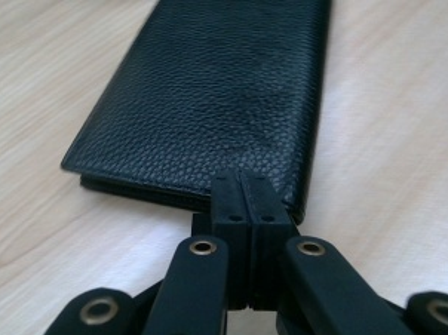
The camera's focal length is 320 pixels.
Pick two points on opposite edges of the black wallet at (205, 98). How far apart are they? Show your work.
True size ≈ 9.5 cm
Endpoints: (107, 87), (318, 111)
Apparent size = √((318 - 107)² + (111 - 87)²) = 212 px
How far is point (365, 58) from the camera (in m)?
0.159
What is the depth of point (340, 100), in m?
0.147
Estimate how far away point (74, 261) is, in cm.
12.3
